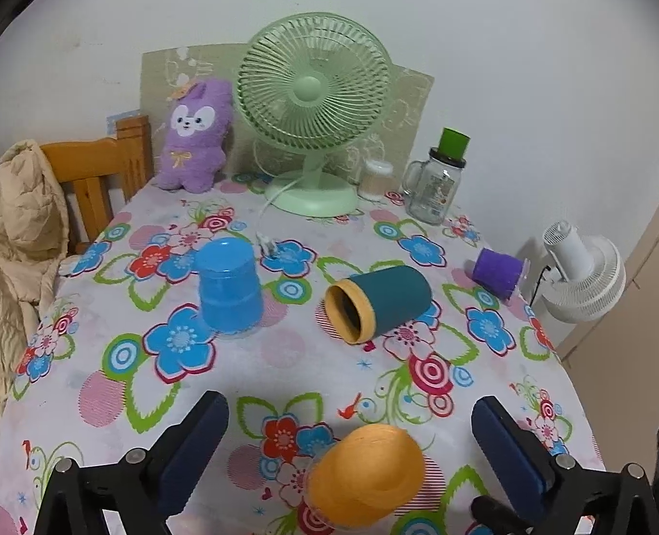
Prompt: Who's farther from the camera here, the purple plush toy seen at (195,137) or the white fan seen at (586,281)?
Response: The white fan.

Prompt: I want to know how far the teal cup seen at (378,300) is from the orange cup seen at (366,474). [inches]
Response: 6.8 inches.

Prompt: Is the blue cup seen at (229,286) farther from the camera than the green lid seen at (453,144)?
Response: No.

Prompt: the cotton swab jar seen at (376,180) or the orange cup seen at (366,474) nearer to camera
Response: The orange cup.

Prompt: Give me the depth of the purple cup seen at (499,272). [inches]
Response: 15.3 inches.

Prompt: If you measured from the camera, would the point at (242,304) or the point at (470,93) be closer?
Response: The point at (242,304).

